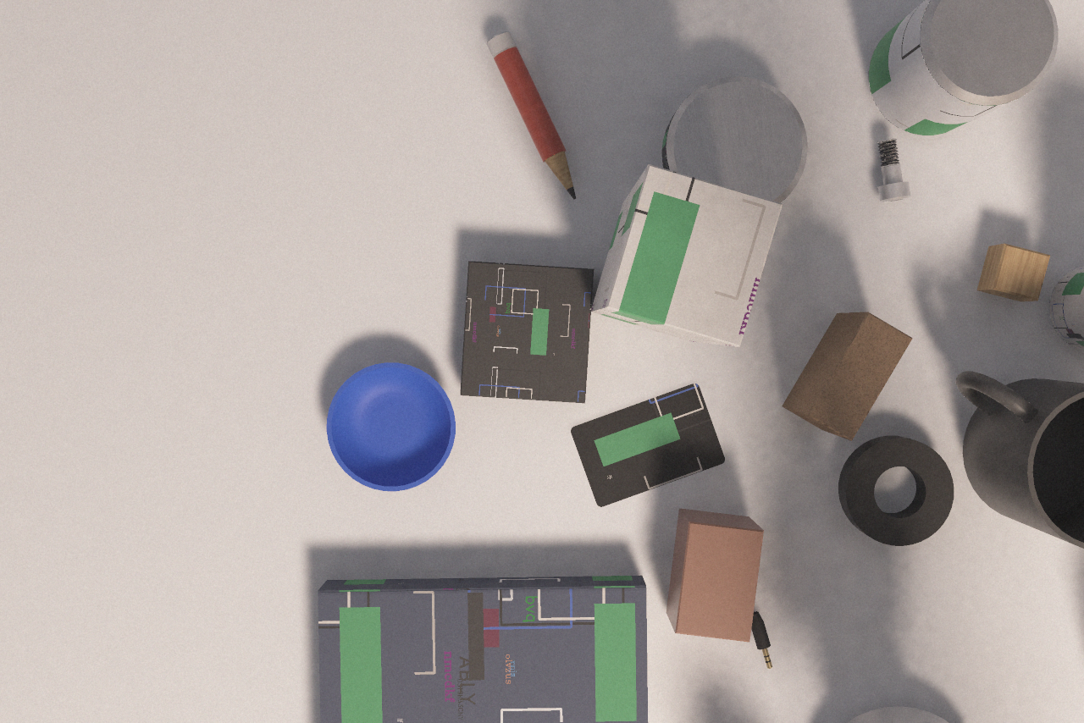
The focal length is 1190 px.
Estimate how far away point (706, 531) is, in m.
0.701
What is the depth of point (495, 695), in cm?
72.7
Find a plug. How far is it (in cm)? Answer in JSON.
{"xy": [761, 637], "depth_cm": 74.7}
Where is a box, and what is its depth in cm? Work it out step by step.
Location: (847, 372)
Edge pixels: (815, 425), (879, 318)
Apparent span = sqrt((879 - 815)^2 + (425 - 318)^2) = 125 px
Physical span ≈ 7.1 cm
Distance from the camera = focal length * physical span / apparent span = 1190 * 7.1 / 125 = 67.6 cm
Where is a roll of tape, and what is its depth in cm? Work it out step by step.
Location: (925, 500)
Edge pixels: (847, 460), (945, 519)
Apparent span = sqrt((945 - 847)^2 + (519 - 460)^2) = 114 px
Physical span ≈ 7.0 cm
Distance from the camera = focal length * physical span / apparent span = 1190 * 7.0 / 114 = 73.1 cm
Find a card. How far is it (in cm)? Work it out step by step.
Location: (648, 444)
Edge pixels: (583, 468), (712, 422)
Apparent span = sqrt((712 - 583)^2 + (468 - 422)^2) = 137 px
Physical span ≈ 8.6 cm
Distance from the camera = focal length * physical span / apparent span = 1190 * 8.6 / 137 = 74.7 cm
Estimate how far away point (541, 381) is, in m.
0.725
